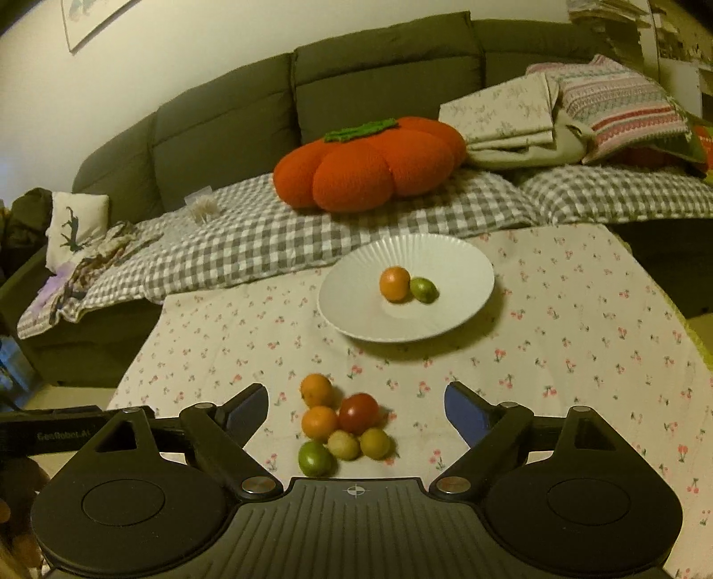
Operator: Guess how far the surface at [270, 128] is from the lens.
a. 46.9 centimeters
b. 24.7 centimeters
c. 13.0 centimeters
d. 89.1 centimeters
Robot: d
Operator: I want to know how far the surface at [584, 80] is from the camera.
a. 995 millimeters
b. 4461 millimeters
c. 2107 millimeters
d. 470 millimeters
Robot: d
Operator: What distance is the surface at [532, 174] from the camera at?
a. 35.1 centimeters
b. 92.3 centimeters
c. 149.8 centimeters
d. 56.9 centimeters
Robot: d
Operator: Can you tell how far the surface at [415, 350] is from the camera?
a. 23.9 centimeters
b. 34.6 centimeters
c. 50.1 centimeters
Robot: b
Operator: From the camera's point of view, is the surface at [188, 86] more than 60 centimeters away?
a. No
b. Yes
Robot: b
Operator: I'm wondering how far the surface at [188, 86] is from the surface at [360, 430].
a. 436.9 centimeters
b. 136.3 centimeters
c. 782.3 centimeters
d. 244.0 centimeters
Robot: b
